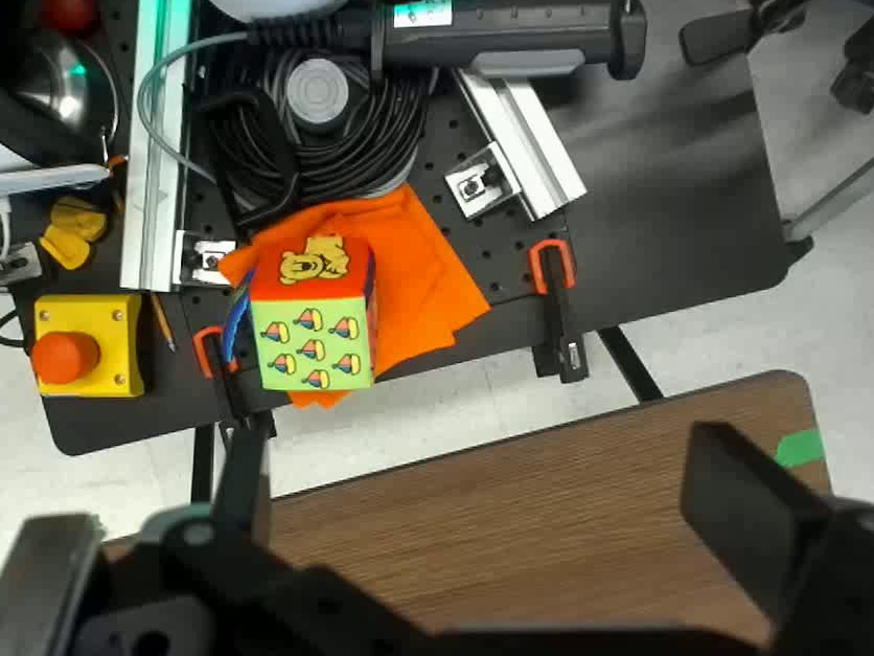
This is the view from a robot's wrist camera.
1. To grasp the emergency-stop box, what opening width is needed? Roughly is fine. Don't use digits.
eight centimetres
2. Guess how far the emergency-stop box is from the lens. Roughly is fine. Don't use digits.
fifty-eight centimetres
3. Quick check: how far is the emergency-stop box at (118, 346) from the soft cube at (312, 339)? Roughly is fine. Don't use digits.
sixteen centimetres
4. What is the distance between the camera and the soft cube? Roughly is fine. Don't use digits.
fifty-one centimetres
